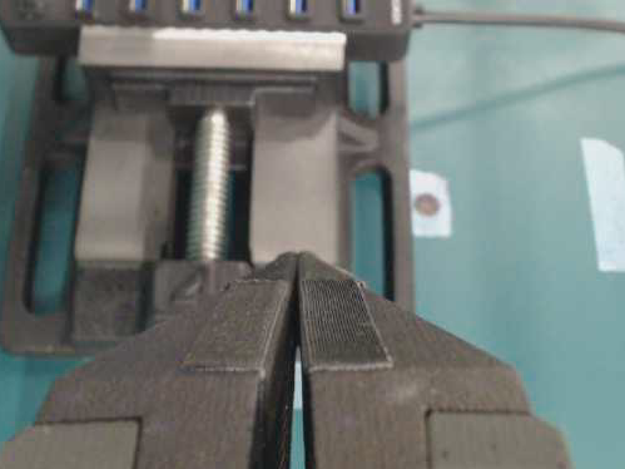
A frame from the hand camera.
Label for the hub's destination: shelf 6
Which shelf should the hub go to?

The hub should go to shelf 6.

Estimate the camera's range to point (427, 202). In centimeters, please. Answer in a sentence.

Point (427, 202) is at a depth of 33.4 centimetres.

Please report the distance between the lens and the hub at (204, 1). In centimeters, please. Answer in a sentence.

Measured from the camera, the hub at (204, 1) is 30.2 centimetres away.

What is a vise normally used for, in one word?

Clamping

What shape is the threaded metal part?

A long, thin cylinder

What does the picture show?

A dark gripper points toward a grey vise on a teal surface, with a black USB hub at the vise's far end.

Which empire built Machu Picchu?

The Inca Empire built Machu Picchu.

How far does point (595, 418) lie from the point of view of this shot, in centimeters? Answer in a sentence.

Relative to the camera, point (595, 418) sits at a depth of 30.1 centimetres.

